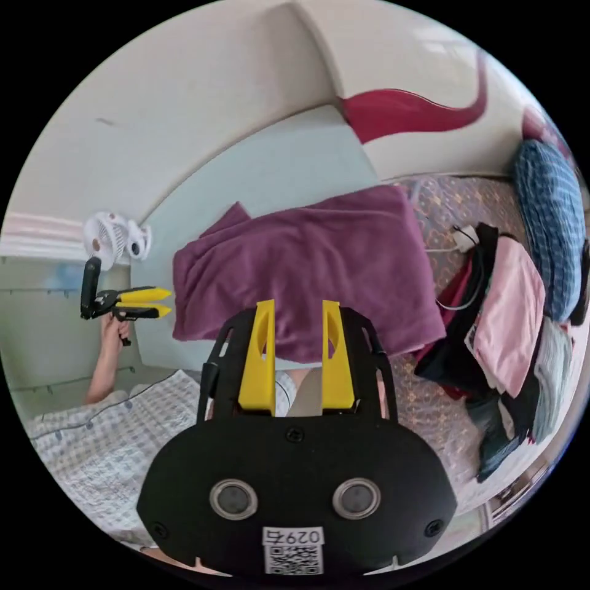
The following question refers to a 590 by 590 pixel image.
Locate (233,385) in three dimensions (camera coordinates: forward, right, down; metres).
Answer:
(0.065, -0.026, 0.036)

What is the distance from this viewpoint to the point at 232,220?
31.1cm

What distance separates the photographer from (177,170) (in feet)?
1.111

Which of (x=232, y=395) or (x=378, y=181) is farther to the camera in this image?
(x=378, y=181)

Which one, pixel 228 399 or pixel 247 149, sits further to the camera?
pixel 247 149

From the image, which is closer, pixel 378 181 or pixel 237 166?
pixel 378 181

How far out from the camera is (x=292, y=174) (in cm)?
27.2

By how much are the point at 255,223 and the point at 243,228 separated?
0.025 metres

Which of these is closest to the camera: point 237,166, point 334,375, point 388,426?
point 388,426

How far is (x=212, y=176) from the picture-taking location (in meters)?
0.338

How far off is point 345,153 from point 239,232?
0.244m

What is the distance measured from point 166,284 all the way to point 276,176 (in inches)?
15.31

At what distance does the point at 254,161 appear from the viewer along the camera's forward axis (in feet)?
0.978

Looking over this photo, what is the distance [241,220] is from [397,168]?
0.463m

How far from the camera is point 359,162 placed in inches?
9.08

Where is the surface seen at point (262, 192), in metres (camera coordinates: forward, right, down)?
(0.292, -0.063, -0.205)

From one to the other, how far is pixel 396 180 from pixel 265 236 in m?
0.453

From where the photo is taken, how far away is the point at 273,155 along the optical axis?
28.4 centimetres

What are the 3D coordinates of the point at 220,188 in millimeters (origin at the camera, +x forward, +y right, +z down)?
(327, -172, -254)

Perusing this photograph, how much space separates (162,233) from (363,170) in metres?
0.550

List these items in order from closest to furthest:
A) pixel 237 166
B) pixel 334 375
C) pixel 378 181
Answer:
pixel 334 375 < pixel 378 181 < pixel 237 166

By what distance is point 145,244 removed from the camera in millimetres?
422

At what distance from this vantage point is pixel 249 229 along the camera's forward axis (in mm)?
283
